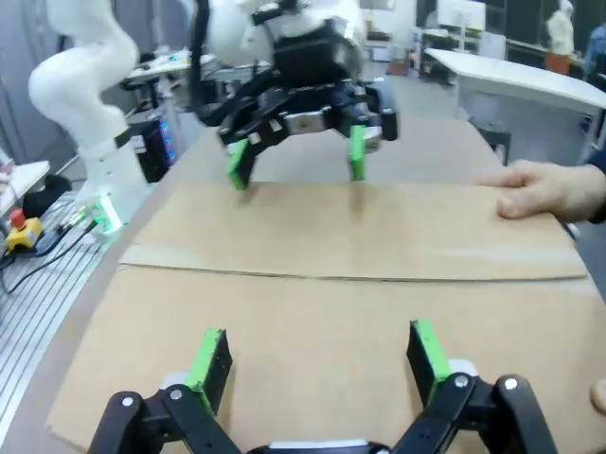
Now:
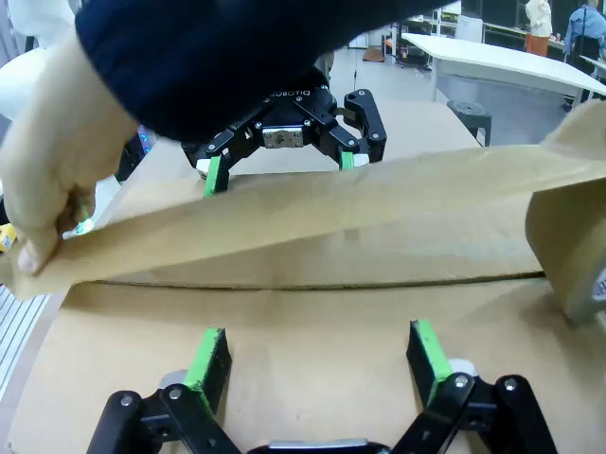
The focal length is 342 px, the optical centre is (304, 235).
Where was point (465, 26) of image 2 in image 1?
[488, 43]
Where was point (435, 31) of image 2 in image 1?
[458, 47]
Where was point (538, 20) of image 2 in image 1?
[559, 37]
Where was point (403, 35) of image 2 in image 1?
[427, 50]
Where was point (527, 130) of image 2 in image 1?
[547, 147]
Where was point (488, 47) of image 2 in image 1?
[508, 65]
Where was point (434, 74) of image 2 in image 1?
[456, 90]
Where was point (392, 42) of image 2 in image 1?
[416, 56]
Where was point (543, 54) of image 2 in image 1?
[563, 72]
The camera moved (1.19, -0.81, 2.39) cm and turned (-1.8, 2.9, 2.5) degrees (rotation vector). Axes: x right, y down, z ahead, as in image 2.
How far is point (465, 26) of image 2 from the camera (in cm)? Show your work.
In image 1: (488, 43)
Lens distortion: too large to triangulate
Depth ≈ 380.5 cm
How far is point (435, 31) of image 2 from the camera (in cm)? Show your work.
In image 1: (458, 47)
Lens distortion: too large to triangulate
Depth ≈ 424.9 cm
